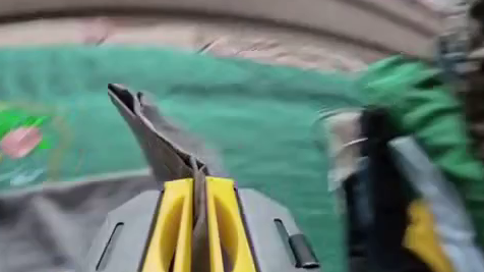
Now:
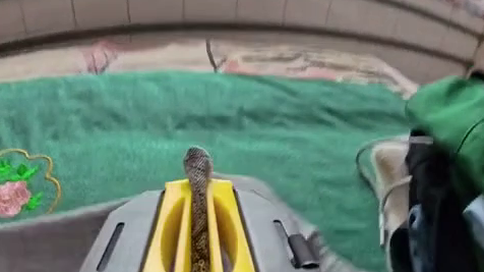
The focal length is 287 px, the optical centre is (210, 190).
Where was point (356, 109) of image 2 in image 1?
[320, 91]
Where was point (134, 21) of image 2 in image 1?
[124, 4]
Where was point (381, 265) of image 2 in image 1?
[334, 207]
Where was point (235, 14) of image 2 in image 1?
[219, 5]
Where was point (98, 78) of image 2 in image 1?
[97, 49]
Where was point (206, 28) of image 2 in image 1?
[193, 14]
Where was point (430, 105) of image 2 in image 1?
[370, 76]
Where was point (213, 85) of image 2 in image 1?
[199, 63]
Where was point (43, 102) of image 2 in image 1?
[48, 65]
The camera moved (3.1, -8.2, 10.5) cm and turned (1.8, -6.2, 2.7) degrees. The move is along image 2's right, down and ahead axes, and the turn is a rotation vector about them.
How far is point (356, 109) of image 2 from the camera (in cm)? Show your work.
In image 1: (320, 91)
Lens distortion: too large to triangulate
Estimated depth ≈ 68.8 cm
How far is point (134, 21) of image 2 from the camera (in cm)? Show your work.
In image 1: (124, 4)
Lens distortion: too large to triangulate
Estimated depth ≈ 144.8 cm
